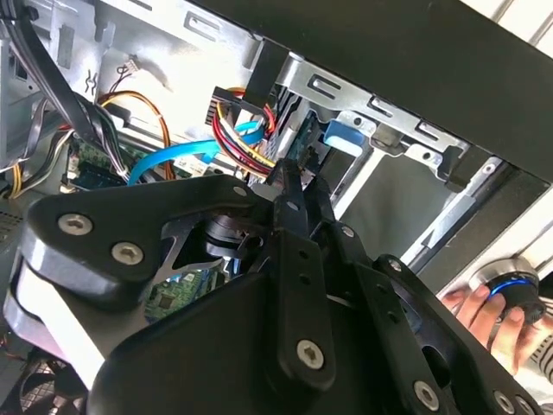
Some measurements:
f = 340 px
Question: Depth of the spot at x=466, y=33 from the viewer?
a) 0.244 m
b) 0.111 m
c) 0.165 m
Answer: b)

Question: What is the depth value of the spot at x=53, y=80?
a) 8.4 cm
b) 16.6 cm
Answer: b)

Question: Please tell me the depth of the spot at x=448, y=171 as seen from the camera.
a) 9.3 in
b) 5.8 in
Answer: b)

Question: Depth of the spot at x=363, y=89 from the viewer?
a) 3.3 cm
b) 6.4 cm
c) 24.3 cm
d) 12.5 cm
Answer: d)

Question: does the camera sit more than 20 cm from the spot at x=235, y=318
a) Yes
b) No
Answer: b)

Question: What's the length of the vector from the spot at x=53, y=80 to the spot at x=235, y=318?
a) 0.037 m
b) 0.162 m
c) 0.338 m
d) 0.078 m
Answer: b)

